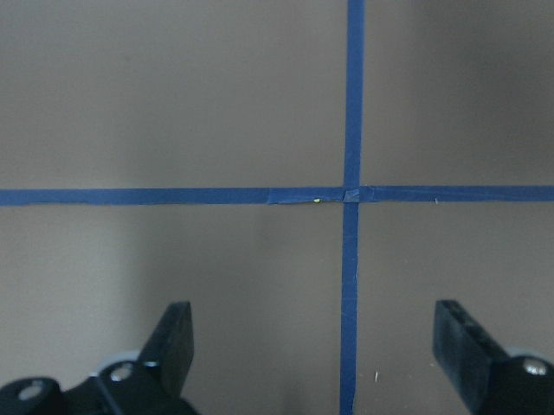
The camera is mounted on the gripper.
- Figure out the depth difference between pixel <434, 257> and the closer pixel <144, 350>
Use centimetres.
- 13.9 cm more distance.
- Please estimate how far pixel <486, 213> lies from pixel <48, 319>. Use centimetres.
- It comes to 27.4 cm.
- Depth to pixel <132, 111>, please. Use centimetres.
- Estimated at 23.9 cm.
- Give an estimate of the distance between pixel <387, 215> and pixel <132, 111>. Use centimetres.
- I get 16.5 cm.
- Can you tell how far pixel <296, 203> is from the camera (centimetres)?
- 24.5 cm, roughly.
